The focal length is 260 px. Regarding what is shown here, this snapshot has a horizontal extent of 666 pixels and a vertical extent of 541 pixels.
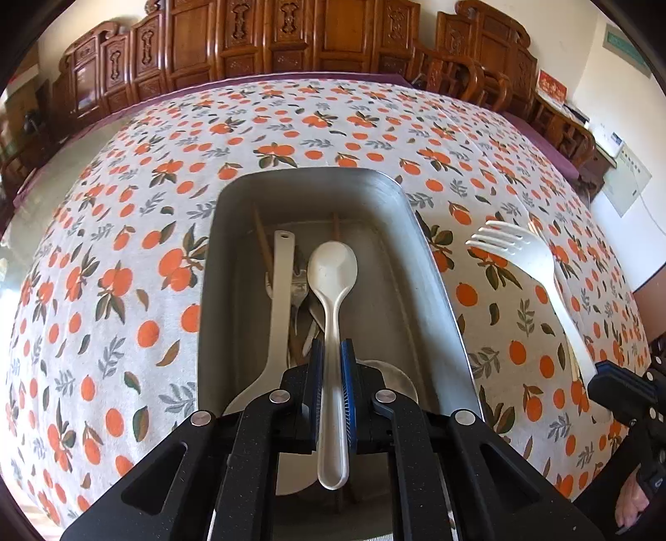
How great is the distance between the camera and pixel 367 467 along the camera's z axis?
12.1 centimetres

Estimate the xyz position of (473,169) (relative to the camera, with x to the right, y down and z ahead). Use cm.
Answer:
(19.4, -15.8, 29.0)

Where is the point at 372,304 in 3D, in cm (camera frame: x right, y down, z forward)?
(2.7, 1.4, 17.4)

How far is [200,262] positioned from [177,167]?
16.4 cm

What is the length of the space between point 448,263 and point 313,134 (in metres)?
0.23

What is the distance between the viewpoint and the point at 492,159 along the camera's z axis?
0.32 meters

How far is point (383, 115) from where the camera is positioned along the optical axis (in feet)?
1.14

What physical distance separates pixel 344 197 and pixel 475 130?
41.0 centimetres

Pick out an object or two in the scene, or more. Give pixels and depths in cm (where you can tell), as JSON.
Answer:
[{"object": "bench", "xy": [197, 40]}, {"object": "white spoon", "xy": [333, 287], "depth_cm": 14.9}, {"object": "white spatula", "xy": [277, 300], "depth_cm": 13.9}, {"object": "grey metal tray", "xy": [233, 233], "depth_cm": 16.9}]

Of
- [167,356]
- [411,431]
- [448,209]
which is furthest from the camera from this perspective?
[448,209]

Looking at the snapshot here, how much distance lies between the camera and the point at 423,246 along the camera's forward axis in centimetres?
13.7

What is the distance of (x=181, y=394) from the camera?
0.13 m

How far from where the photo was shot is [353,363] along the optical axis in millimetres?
98

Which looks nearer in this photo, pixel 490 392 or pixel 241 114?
pixel 490 392

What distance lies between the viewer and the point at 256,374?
0.473 feet

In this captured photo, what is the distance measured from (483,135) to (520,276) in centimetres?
34.8

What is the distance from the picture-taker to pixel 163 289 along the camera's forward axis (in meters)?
0.17

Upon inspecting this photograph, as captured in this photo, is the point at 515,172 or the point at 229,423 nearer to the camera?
the point at 229,423
